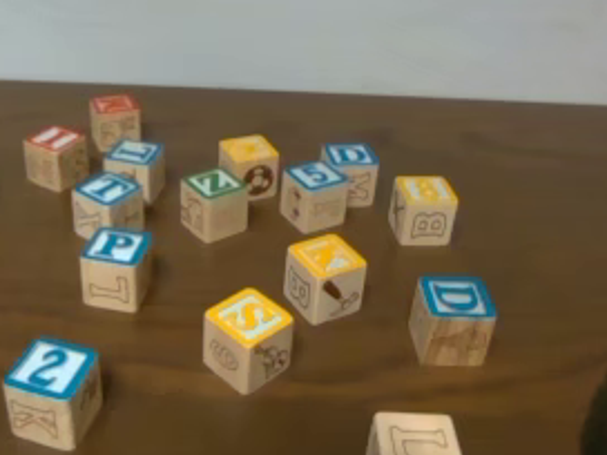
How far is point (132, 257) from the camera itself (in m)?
0.346

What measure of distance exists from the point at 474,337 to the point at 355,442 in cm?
7.6

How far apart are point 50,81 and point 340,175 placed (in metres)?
0.304

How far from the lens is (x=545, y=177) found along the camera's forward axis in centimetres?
51.3

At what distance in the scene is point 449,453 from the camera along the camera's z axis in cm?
26.6

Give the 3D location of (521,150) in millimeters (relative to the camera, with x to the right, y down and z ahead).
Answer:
(155, -56, 544)

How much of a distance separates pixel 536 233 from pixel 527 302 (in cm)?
7.2

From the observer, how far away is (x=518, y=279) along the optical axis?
1.348 ft

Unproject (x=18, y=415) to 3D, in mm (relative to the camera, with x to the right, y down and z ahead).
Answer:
(-114, 76, 281)

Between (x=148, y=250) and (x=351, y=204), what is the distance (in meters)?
0.144

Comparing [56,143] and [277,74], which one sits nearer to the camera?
[56,143]

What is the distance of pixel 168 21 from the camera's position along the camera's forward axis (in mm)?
571

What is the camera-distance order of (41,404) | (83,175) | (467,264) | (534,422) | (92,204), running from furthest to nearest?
(83,175)
(467,264)
(92,204)
(534,422)
(41,404)

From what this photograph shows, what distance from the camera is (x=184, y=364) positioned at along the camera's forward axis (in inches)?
13.12

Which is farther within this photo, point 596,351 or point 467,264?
point 467,264

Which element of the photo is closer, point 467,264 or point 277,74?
point 467,264

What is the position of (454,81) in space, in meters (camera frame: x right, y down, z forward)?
(0.122, -0.121, 0.614)

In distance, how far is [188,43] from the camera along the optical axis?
1.907 feet

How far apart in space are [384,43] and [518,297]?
0.272m

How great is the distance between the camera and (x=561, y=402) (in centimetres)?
33.8

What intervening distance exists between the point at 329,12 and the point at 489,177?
18.4 centimetres

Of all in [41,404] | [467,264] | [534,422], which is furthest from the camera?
[467,264]

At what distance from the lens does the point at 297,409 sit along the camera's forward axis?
0.317 m
